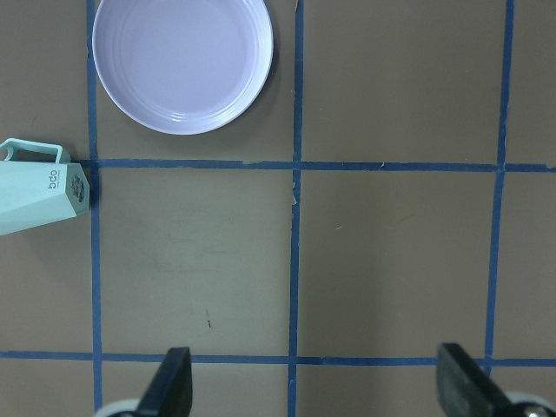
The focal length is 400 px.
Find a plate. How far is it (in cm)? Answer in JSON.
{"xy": [183, 61], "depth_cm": 46.6}
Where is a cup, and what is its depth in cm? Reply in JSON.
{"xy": [39, 198], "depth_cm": 41.9}
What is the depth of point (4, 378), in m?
0.504
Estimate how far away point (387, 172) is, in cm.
47.8
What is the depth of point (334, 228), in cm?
48.4
